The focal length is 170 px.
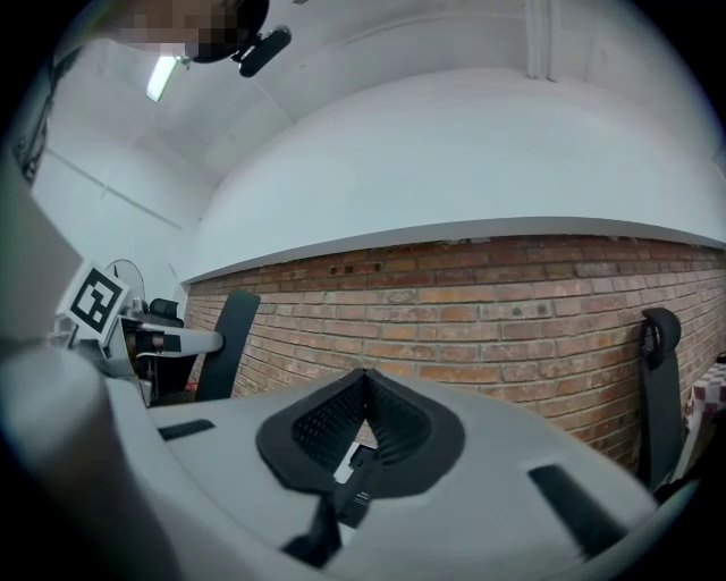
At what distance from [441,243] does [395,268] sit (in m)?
0.18

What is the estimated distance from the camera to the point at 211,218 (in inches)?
61.94

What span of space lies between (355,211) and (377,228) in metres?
0.12

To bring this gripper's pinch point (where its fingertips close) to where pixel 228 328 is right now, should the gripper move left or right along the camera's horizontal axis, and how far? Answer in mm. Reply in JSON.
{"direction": "left", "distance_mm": 176}

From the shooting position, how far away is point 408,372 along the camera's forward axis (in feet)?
1.56

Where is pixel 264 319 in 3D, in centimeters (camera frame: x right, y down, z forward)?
(-51.3, 16.7, 80.7)

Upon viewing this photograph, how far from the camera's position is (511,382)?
0.35 metres

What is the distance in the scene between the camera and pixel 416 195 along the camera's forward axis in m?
0.48

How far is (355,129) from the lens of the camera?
773mm

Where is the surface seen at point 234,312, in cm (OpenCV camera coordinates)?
(-17.9, 3.5, 20.2)

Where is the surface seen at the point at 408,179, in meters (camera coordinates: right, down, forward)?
(0.150, -0.360, 0.511)

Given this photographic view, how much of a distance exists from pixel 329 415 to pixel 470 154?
738 millimetres

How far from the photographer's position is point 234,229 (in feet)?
3.37

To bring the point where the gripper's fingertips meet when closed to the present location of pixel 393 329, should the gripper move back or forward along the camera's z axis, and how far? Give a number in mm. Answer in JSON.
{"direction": "forward", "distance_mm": 431}

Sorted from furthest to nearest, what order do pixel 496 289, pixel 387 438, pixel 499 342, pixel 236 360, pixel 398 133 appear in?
1. pixel 398 133
2. pixel 496 289
3. pixel 499 342
4. pixel 236 360
5. pixel 387 438

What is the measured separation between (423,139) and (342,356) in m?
0.91

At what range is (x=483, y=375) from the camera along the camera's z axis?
15.36 inches

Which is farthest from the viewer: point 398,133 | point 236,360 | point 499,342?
point 398,133

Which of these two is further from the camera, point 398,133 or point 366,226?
point 398,133

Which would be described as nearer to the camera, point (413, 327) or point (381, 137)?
point (413, 327)

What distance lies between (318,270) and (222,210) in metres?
1.58

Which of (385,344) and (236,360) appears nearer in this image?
(236,360)

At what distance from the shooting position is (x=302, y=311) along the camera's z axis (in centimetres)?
71.5

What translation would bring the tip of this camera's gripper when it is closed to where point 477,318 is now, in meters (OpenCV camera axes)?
(0.336, 0.038, 0.338)

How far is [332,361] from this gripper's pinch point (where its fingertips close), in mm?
539

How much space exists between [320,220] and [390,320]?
45.1 cm

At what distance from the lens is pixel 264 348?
749 millimetres
